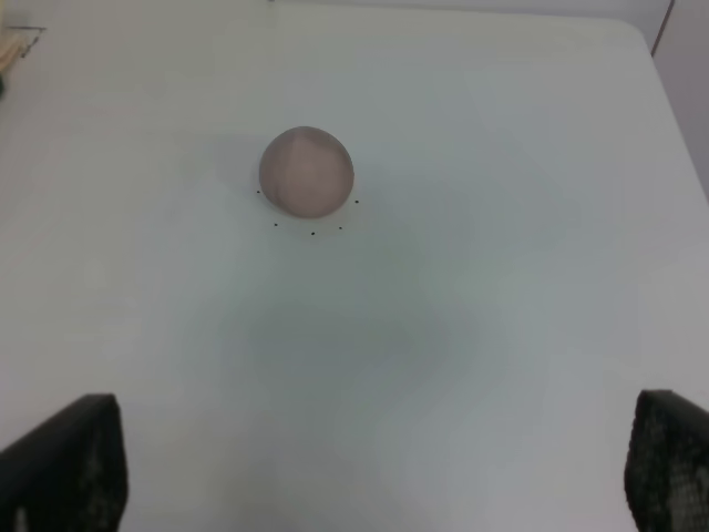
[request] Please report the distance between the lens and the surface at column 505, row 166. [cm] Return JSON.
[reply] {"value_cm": 54.9}
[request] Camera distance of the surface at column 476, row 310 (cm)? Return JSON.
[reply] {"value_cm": 45.4}
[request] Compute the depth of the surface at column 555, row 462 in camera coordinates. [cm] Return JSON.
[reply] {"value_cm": 38.6}
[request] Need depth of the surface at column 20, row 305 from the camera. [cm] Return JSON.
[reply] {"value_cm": 44.7}
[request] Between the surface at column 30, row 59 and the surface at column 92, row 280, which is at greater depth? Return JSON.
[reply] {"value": "surface at column 30, row 59"}
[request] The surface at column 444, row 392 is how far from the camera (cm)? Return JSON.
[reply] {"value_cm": 41.3}
